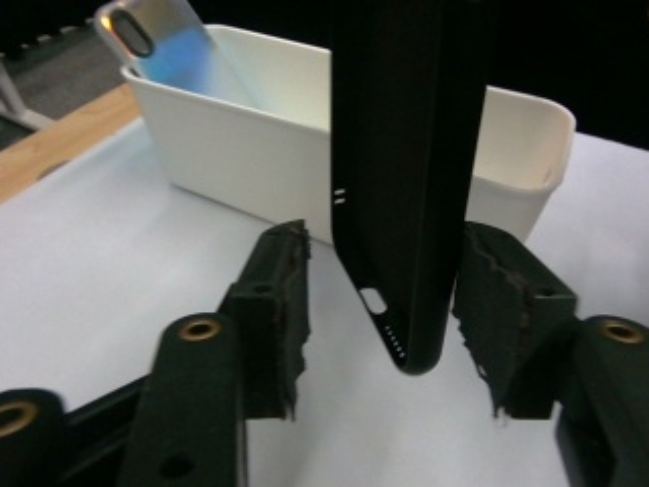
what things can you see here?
black phone case, iridescent phone case, white bin, gripper fingers, white tabletop
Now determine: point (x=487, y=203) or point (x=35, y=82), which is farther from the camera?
point (x=35, y=82)
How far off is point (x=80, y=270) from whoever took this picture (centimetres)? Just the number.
29.6
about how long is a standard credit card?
a standard credit card is about 8.6 cm long.
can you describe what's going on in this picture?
a gripper is around a black phone case above a white surface, with a white bin behind it that has a shiny, see-through phone case sticking out.
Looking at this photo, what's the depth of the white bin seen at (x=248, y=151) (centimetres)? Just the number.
27.8
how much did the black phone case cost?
i can't tell its price from a photo.
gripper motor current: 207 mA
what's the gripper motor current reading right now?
the gripper motor current is 207 mA.
